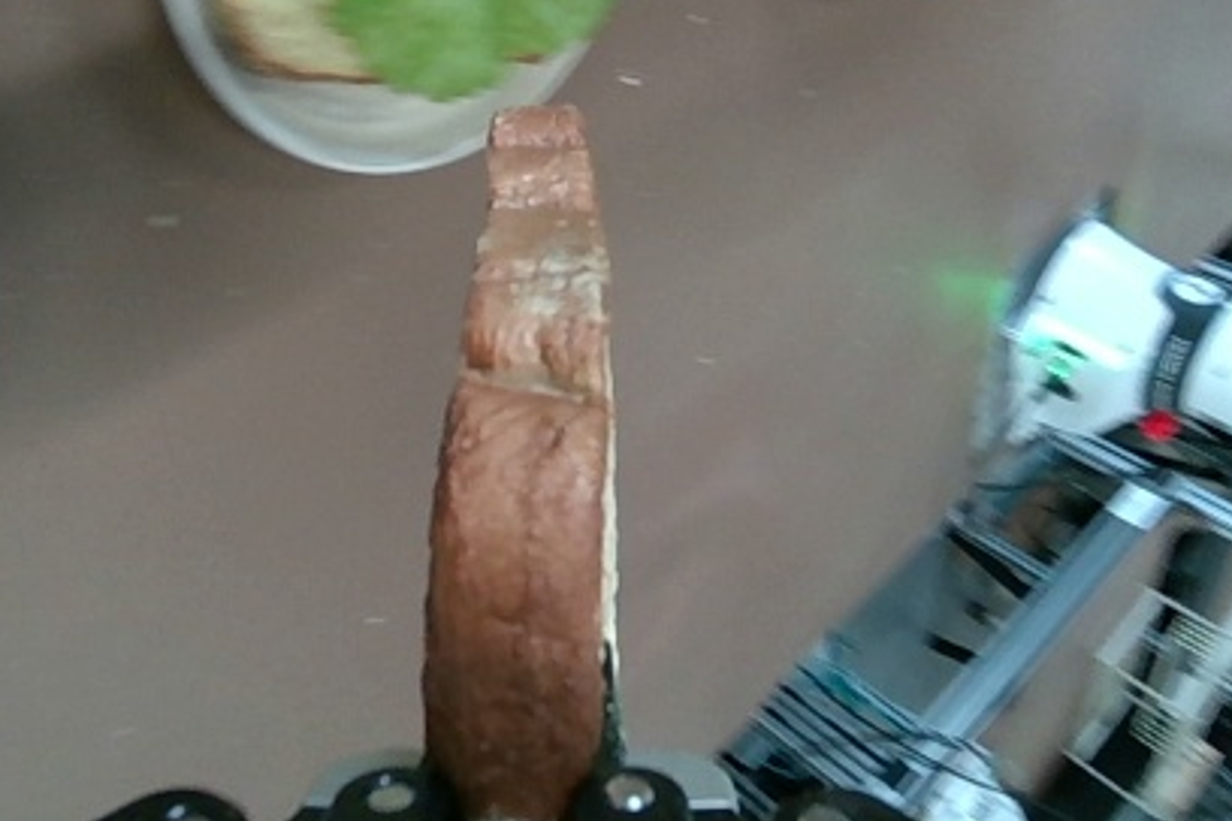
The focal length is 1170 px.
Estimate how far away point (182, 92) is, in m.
0.400
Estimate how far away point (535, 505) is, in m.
0.113
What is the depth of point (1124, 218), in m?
1.143
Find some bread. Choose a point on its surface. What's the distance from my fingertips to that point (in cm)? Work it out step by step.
Where the fingertips would meet: pixel (537, 703), depth ≈ 16.4 cm
Bread: pixel (523, 496), depth ≈ 11.4 cm
Forward = object depth - fingertip depth = 11.4 - 16.4 = -5.0 cm
Right of the fingertips ≈ 0.2 cm
Down from the fingertips ≈ -3.9 cm
Total distance = sqrt(forward^2 + right^2 + down^2) = sqrt((-5.0)^2 + 0.2^2 + (-3.9)^2) = 6.3 cm
